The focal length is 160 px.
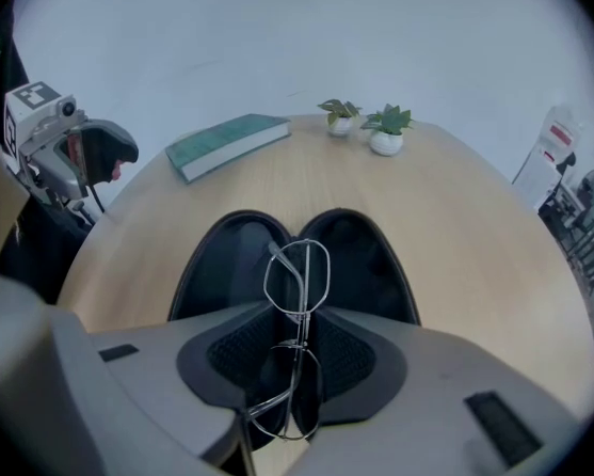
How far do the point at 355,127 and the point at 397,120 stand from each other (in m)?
0.200

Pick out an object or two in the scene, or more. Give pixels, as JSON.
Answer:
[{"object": "black glasses case", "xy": [373, 267]}]

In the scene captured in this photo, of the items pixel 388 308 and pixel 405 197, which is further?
pixel 405 197

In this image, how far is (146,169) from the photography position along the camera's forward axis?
30.4 cm

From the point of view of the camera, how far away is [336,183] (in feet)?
0.701

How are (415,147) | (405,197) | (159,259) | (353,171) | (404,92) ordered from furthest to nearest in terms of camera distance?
(404,92), (415,147), (353,171), (405,197), (159,259)

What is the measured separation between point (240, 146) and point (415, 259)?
1.062 feet

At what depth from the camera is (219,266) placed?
116mm

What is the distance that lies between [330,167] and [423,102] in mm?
645

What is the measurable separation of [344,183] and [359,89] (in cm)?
51.0

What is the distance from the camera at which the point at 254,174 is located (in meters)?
0.236

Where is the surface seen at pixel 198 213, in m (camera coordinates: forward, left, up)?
(0.191, 0.130, 0.030)

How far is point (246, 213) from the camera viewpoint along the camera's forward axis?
5.35 inches

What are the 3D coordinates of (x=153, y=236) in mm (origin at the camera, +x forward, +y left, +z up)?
(171, 192, -2)

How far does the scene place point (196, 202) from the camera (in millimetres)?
205

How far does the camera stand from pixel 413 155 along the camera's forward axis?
10.54 inches

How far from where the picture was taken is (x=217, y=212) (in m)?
0.190

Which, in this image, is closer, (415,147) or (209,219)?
(209,219)
